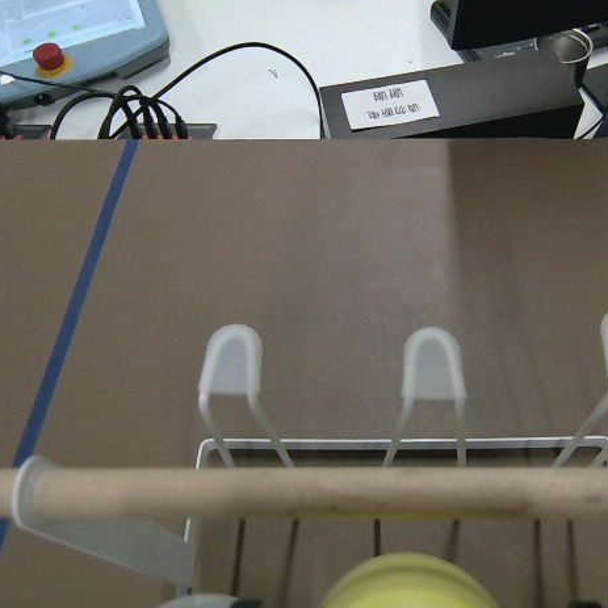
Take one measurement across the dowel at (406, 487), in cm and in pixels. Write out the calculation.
Real size: about 1.3 cm
Edges: (406, 469), (406, 517)
Apparent size = 517 - 469 = 48 px
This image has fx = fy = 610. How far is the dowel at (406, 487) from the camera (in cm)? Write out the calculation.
Depth = focal length * real size / apparent size = 610 * 1.3 / 48 = 16.5 cm
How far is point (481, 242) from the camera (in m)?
0.42
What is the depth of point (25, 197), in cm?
45.7
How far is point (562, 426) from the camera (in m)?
0.35
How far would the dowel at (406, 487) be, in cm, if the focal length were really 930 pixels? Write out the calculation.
Depth = focal length * real size / apparent size = 930 * 1.3 / 48 = 25.2 cm
